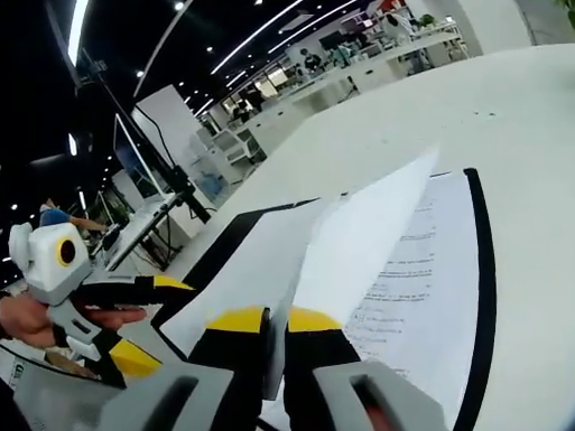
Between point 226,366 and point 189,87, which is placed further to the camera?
point 189,87

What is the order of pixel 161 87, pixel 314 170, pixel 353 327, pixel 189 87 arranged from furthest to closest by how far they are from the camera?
pixel 189 87, pixel 161 87, pixel 314 170, pixel 353 327

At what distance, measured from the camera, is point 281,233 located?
1.204ft

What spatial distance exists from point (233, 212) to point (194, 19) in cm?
406.7

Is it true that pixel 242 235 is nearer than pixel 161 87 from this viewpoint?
Yes

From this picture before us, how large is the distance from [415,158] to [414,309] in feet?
0.824

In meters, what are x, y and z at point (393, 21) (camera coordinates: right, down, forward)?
(1.918, -3.256, 2.724)

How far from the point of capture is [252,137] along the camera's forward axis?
10.326 ft

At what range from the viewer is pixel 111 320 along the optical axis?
0.189 meters

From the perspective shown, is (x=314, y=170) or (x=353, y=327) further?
(x=314, y=170)

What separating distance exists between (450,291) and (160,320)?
0.428m

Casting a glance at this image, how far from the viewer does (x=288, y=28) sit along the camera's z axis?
181.26 inches

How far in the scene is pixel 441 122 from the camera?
1.149 feet

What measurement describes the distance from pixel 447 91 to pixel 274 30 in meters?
5.953

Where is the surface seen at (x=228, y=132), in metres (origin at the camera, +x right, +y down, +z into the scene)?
(-0.819, -1.159, 3.095)

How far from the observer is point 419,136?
0.363 metres

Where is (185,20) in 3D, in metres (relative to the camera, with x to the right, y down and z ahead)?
(-1.572, -3.135, 2.574)

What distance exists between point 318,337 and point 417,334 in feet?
0.339

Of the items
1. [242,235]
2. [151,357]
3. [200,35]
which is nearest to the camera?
[151,357]

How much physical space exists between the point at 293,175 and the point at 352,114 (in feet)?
1.122

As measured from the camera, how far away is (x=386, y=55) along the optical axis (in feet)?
6.427

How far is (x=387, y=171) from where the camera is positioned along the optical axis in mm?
341

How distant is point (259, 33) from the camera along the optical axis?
4.117m
